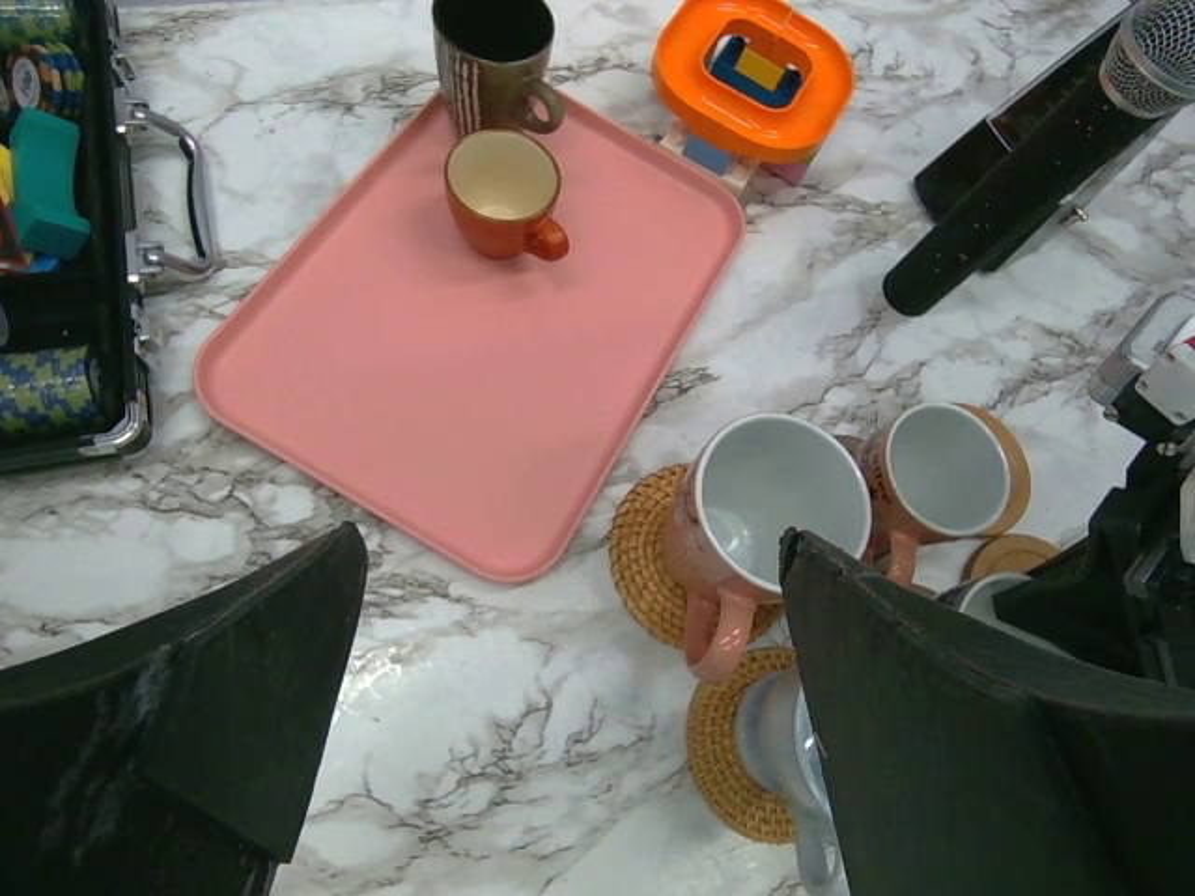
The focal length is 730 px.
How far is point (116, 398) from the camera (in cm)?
34.3
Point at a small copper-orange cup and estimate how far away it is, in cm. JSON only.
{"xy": [499, 172], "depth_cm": 40.9}
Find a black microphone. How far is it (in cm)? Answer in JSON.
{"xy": [1143, 83], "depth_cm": 31.9}
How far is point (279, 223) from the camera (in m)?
0.43
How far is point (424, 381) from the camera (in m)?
0.41
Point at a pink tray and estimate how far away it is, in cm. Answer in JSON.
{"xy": [467, 392], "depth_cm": 41.7}
